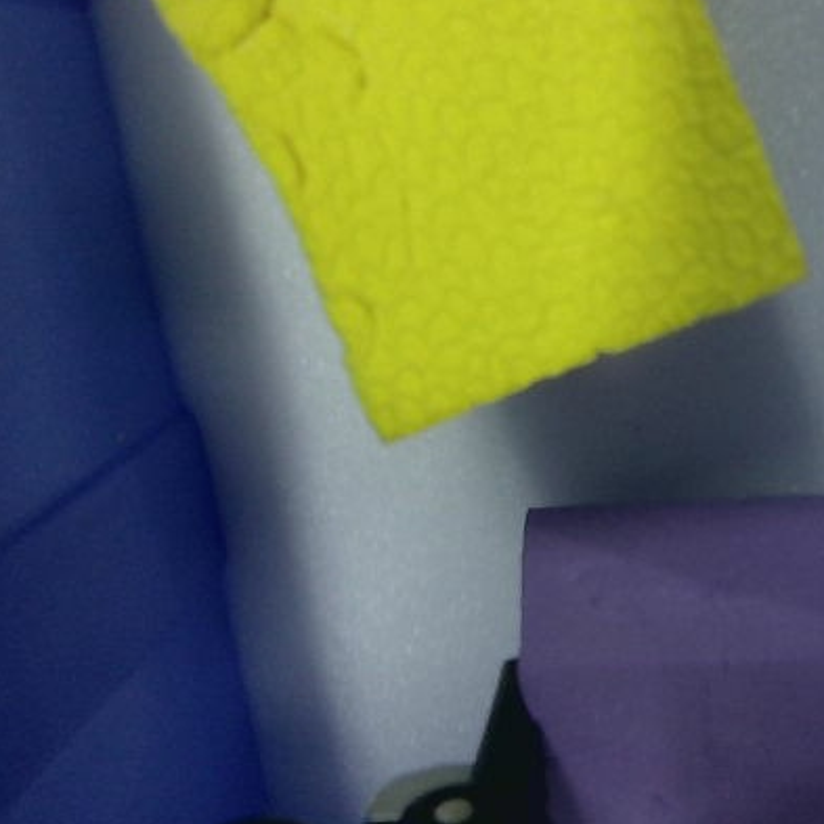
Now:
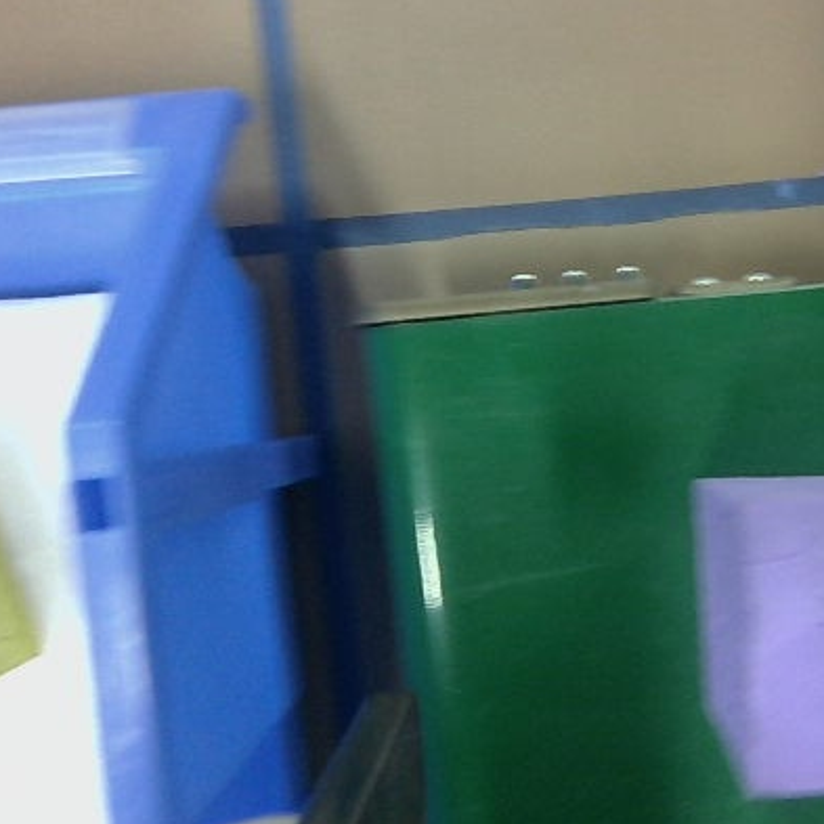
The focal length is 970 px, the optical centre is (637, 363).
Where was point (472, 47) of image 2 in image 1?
out of view
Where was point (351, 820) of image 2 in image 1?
on the gripper
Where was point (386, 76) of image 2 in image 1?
out of view
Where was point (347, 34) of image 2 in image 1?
out of view
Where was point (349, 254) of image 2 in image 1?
out of view
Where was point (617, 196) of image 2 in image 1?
out of view
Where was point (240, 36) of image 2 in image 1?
out of view
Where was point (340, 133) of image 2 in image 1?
out of view
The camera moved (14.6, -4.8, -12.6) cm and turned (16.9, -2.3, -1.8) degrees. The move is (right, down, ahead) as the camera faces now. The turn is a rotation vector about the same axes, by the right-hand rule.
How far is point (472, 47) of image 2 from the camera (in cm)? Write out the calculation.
Same point in image 1: out of view, so can't triangulate
Estimated depth ≈ 34.5 cm
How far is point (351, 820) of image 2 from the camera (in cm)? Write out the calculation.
Same point in image 1: it moves with the camera, so can't triangulate
Estimated depth ≈ 11.0 cm
